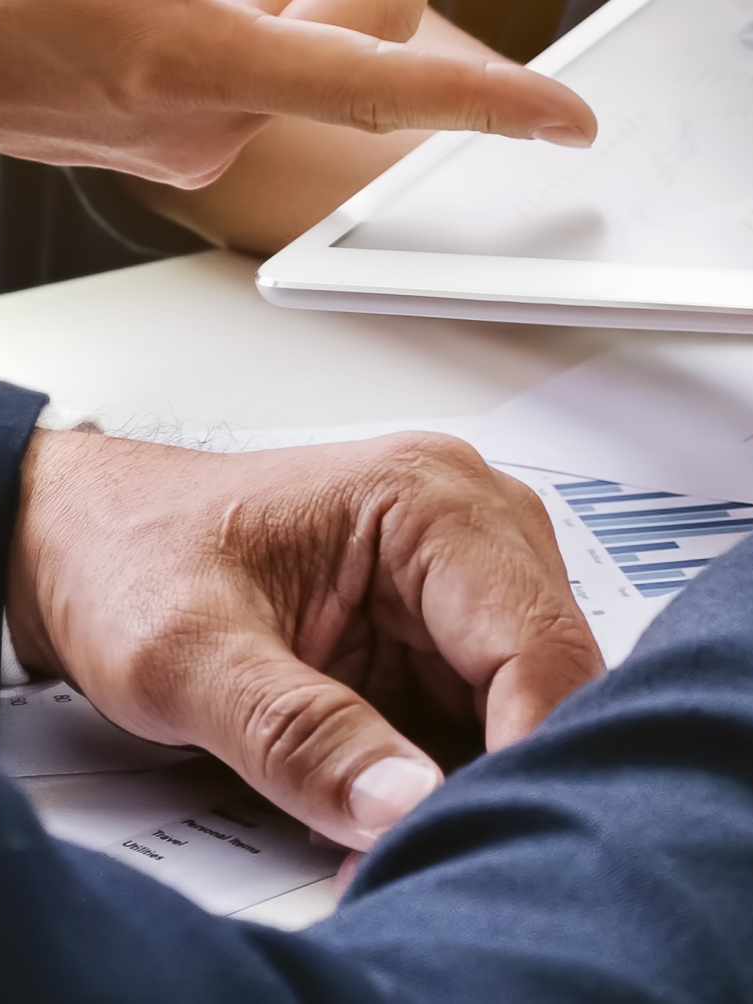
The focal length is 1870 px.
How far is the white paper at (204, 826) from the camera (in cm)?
52.9
